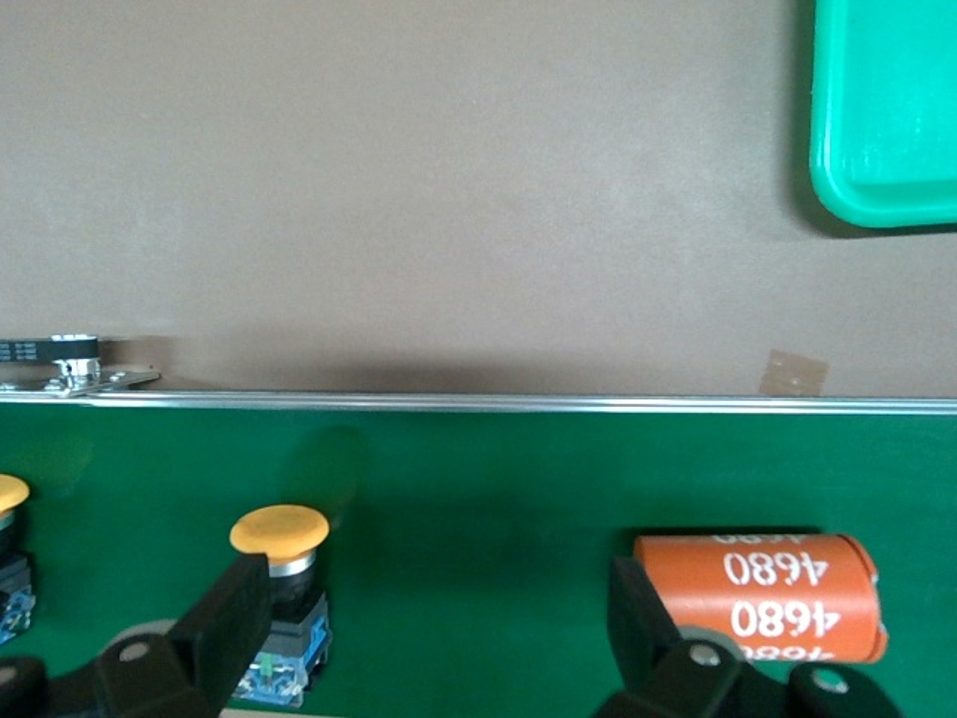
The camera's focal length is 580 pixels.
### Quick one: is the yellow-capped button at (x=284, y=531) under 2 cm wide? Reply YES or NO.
NO

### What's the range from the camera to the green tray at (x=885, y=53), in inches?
The camera is 10.4 in from the green tray at (x=885, y=53).

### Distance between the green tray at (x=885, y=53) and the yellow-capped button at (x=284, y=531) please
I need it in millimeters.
Best guess: 342 mm.

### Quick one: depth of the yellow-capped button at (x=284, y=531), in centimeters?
23.5 cm, roughly.

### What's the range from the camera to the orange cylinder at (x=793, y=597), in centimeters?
21.0 cm.

